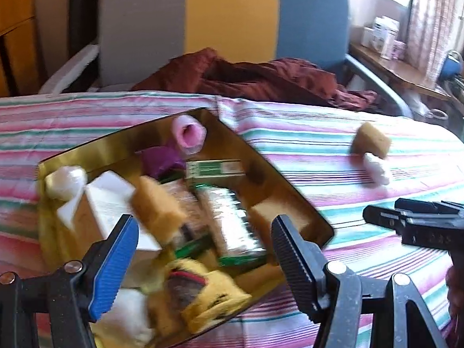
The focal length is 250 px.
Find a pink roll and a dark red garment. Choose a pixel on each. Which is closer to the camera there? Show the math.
Pink roll: at (188, 131), depth ≈ 33.2 cm
Dark red garment: at (288, 79), depth ≈ 60.0 cm
Depths: 33.2 < 60.0
Answer: pink roll
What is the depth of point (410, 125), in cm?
52.5
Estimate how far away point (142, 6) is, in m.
0.84
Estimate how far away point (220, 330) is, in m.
0.19
